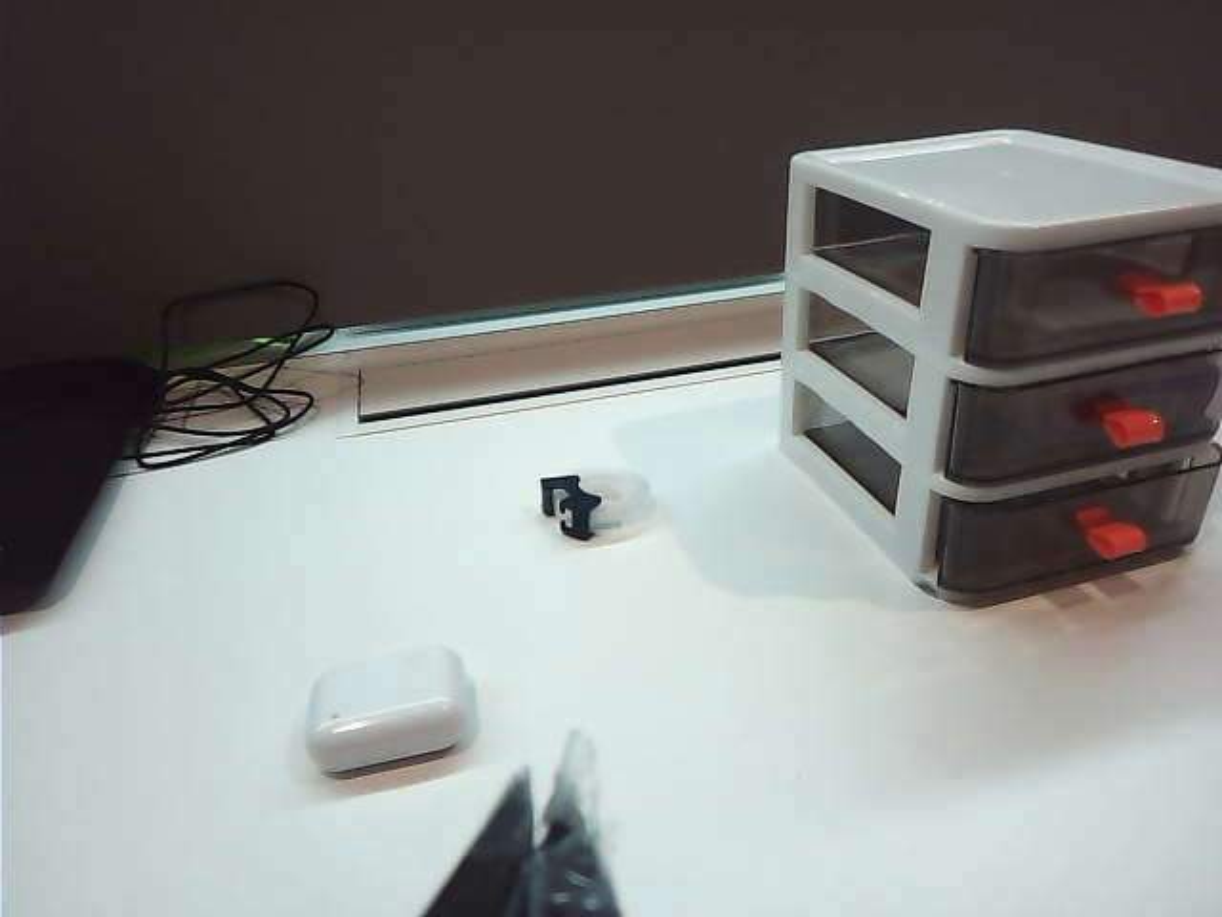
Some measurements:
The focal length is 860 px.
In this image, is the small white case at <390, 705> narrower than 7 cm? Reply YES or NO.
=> YES
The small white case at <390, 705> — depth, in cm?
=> About 30.4 cm
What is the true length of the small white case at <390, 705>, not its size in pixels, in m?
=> About 0.059 m
